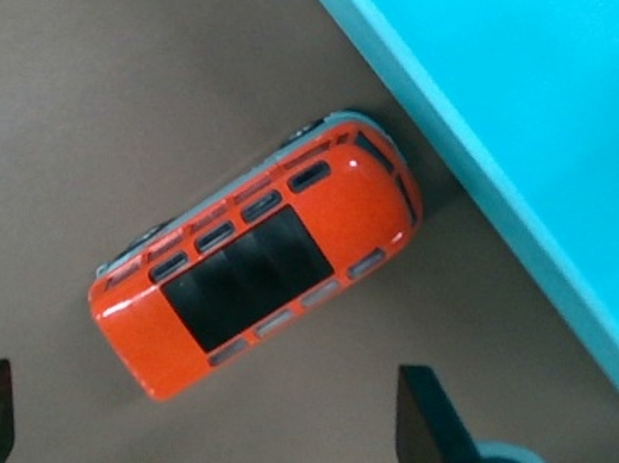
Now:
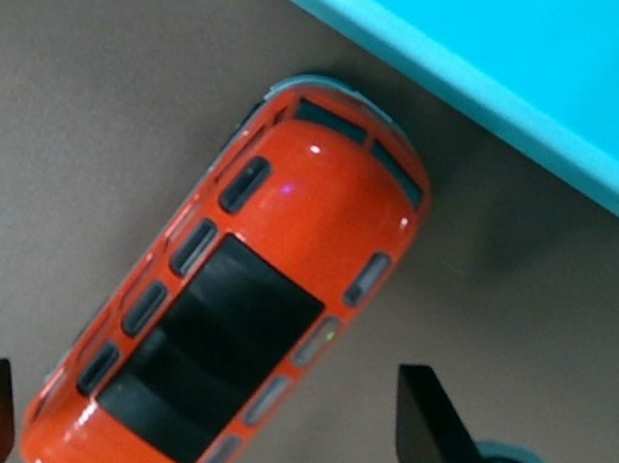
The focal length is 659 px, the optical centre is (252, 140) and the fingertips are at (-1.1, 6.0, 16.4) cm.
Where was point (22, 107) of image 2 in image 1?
[141, 67]
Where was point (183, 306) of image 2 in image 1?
[242, 243]
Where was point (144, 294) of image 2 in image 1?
[216, 227]
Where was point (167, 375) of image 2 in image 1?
[215, 285]
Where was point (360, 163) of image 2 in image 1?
[386, 186]
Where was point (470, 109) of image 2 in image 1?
[463, 172]
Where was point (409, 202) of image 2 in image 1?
[408, 222]
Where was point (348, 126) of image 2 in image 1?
[383, 159]
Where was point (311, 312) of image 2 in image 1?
[324, 273]
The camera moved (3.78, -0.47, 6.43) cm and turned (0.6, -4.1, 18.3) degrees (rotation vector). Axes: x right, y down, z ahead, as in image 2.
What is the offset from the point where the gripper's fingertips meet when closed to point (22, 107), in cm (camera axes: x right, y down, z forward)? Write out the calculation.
Match in image 1: (141, 67)
Lens distortion: small
Corrected for the turn = (141, 67) rotated by (-0.6, 4.1, -18.3) degrees = (172, 105)
Parallax in x = 172 - 22 = 150 px
Pixels from centre = 172 - 252 = -80 px
Depth = (focal length * move right - pixels from centre * move ahead) / parallax = (659 * 3.78 - (-80) * 6.43) / 150 = (2491.02 - (-514.4)) / 150 = 3005.42 / 150 = 20.0 cm
Right of the camera = (x - centre x) * depth / focal length = (22 - 252) * 20.0 / 659 = -7.0 cm
Down from the camera = (y - centre y) * depth / focal length = (107 - 140) * 20.0 / 659 = -1.0 cm
Offset = (right, down, depth) - fingertips = (-7.0, -1.0, 20.0) - (-1.1, 6.0, 16.4) = (-5.9, -7.0, 3.6) cm
Is that point where the fingertips would close? no
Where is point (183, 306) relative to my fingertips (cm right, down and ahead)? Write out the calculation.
Match in image 1: (242, 243)
Lens distortion: small
Corrected for the turn = (242, 243) rotated by (-0.6, 4.1, -18.3) degrees = (323, 241)
Parallax in x = 323 - 183 = 140 px
Pixels from centre = 323 - 252 = 71 px
Depth = (focal length * move right - pixels from centre * move ahead) / parallax = (659 * 3.78 - 71 * 6.43) / 140 = (2491.02 - 456.53) / 140 = 2034.49 / 140 = 14.5 cm
Right of the camera = (x - centre x) * depth / focal length = (183 - 252) * 14.5 / 659 = -1.5 cm
Down from the camera = (y - centre y) * depth / focal length = (306 - 140) * 14.5 / 659 = 3.7 cm
Offset = (right, down, depth) - fingertips = (-1.5, 3.7, 14.5) - (-1.1, 6.0, 16.4) = (-0.4, -2.3, -1.9) cm
Is that point where the fingertips would close? no
